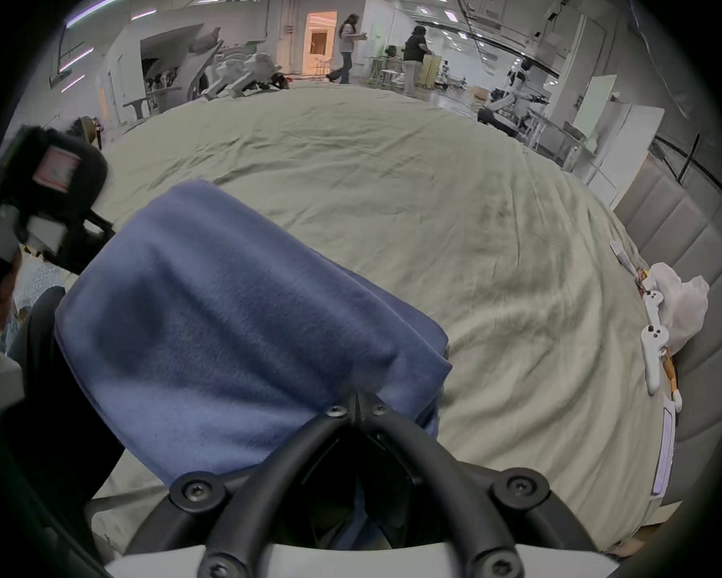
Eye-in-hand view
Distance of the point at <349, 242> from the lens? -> 17.4 cm
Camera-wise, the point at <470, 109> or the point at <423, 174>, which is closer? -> the point at <423, 174>
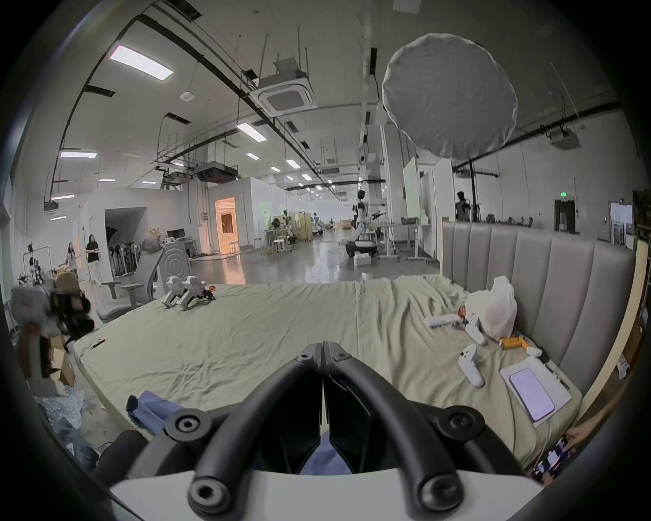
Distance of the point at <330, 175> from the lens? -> 745.5 cm
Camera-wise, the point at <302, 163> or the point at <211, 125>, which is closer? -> the point at <211, 125>
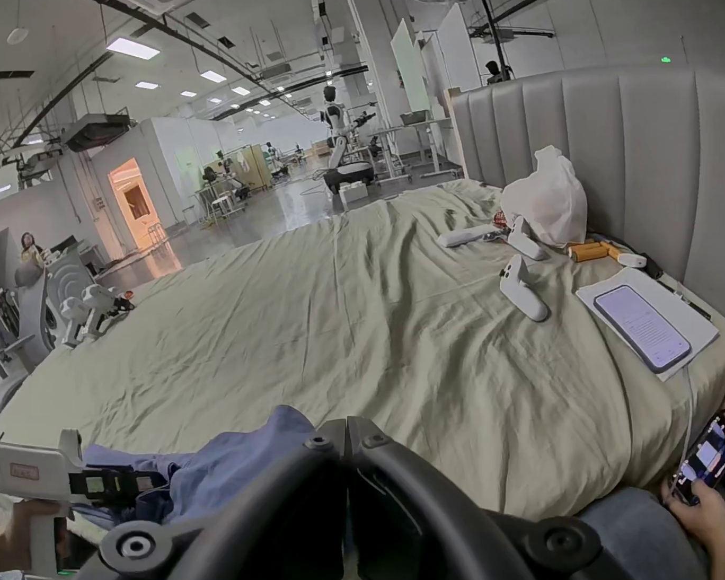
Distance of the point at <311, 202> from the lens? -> 422.2 cm
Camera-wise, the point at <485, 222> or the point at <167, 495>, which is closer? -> the point at <167, 495>
